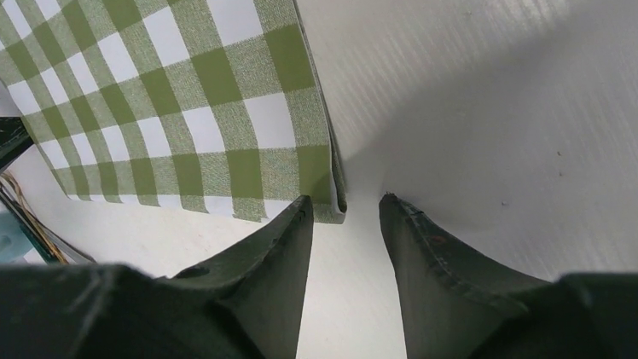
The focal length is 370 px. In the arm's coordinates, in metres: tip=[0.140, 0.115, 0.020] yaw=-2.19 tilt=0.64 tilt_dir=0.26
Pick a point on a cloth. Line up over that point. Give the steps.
Cloth: at (153, 68)
Going straight down, the gripper lands at: (357, 192)
Offset right in the picture ≈ -0.118 m
Offset up in the picture ≈ 0.038 m
Picture right, in the arm's axes = (cos(yaw), sin(yaw)) = (cos(-2.19), sin(-2.19)) = (-0.580, -0.814)
Picture up, in the arm's axes = (-sin(yaw), cos(yaw)) = (0.814, -0.580)
Move = offset right * picture right + offset up * picture up = -0.118 * (-0.580, -0.814) + 0.038 * (0.814, -0.580) = (0.099, 0.074) m
Goal = tip + move = (0.140, 0.115) + (0.099, 0.074) = (0.239, 0.189) m
Distance to move = sqrt(0.099^2 + 0.074^2) = 0.124 m
Already lined up (within 0.02 m)? 0.124 >= 0.02, so no
